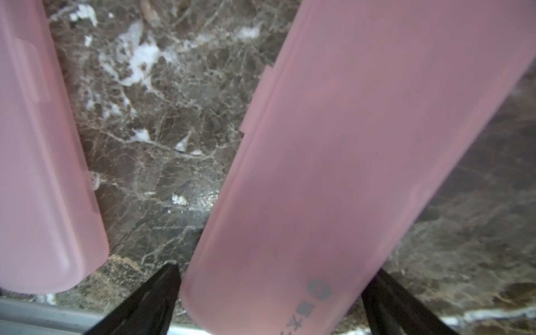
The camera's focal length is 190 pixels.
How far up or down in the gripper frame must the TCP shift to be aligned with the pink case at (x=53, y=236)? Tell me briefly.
Offset is 0.014 meters up.
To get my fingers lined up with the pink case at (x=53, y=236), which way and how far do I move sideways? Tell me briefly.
Around 0.113 meters to the left.
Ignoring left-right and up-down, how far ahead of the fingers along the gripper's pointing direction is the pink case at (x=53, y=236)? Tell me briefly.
0.010 meters ahead.
